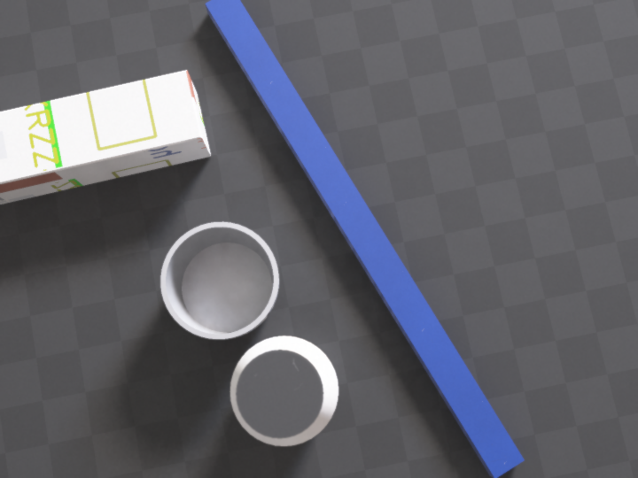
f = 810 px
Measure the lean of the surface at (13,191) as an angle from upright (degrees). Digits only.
0
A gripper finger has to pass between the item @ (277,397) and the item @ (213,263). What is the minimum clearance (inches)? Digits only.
0.4
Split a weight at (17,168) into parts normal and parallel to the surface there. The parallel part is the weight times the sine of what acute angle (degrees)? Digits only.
0
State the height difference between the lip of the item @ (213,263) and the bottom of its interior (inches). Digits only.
1.2
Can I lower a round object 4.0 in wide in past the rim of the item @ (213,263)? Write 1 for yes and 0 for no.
0
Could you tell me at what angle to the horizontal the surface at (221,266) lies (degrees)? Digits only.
0
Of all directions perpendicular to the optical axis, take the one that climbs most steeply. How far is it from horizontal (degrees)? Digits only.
9
